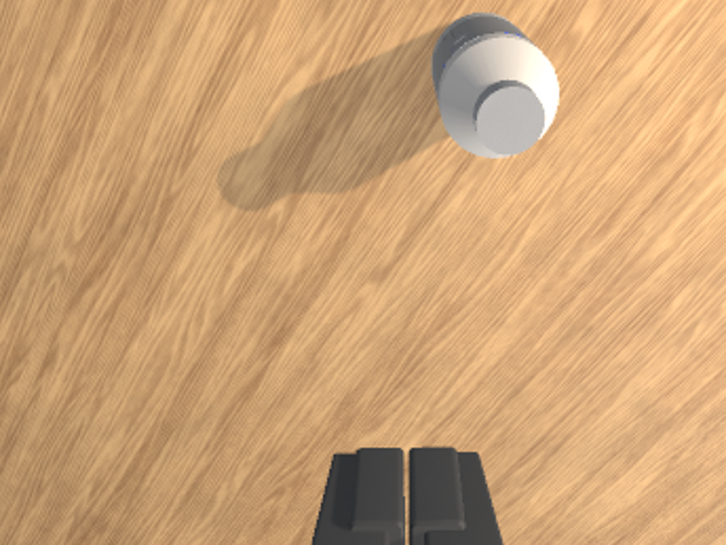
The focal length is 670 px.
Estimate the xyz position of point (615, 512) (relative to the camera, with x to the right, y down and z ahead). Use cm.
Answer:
(22.2, 21.1, 56.6)

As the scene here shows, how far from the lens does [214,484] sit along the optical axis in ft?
1.857

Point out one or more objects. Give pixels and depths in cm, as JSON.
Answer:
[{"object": "bottle", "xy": [492, 85], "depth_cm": 29.1}]

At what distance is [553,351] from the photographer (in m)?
0.488

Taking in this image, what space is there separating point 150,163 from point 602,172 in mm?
287

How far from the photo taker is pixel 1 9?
15.46 inches

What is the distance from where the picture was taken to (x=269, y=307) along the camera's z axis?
0.480m

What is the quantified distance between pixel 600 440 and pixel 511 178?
0.795 feet

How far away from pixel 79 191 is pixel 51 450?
23.7cm

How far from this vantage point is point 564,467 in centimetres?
54.4

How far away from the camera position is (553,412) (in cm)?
51.6

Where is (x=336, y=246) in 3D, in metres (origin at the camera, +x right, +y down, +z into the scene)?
(-0.017, -0.018, 0.454)

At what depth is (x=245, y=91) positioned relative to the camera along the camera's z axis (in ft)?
1.338

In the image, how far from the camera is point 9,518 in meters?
0.594
